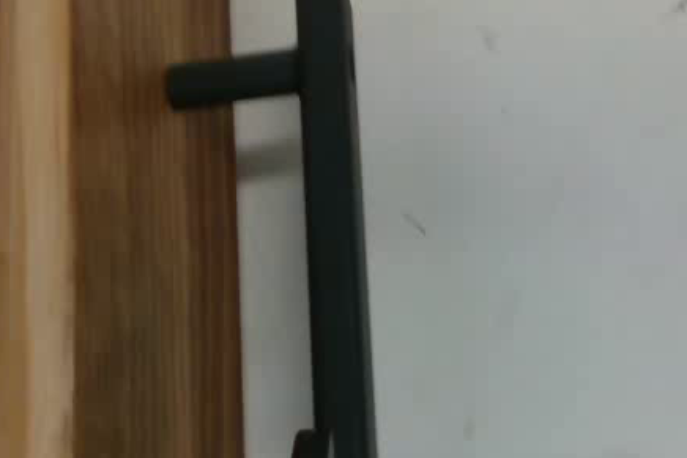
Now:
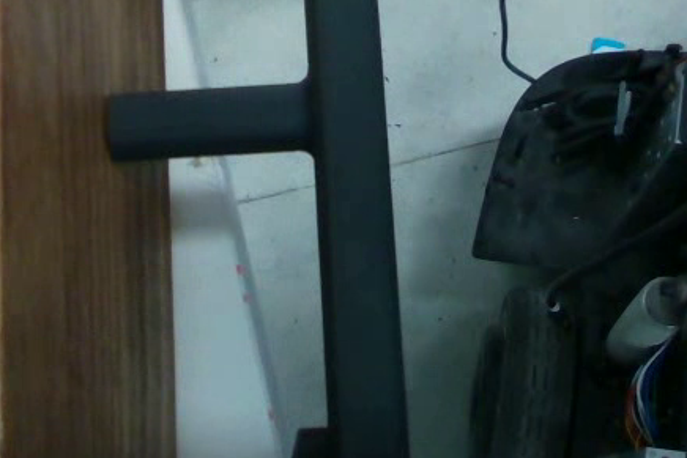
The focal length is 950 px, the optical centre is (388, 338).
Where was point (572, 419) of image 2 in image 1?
out of view
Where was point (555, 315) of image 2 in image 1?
out of view
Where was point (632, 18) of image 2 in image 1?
out of view
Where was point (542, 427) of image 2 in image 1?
out of view
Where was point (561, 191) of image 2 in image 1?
out of view
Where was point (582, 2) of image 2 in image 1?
out of view
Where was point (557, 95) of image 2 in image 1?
out of view
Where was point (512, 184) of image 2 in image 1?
out of view
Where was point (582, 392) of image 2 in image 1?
out of view
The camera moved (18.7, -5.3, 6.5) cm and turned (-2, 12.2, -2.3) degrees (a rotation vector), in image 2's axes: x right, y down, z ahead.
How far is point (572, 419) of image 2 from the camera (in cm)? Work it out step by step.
Match in image 1: out of view, so can't triangulate
Depth ≈ 64.1 cm
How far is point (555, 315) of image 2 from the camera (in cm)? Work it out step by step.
Match in image 1: out of view, so can't triangulate
Depth ≈ 64.0 cm
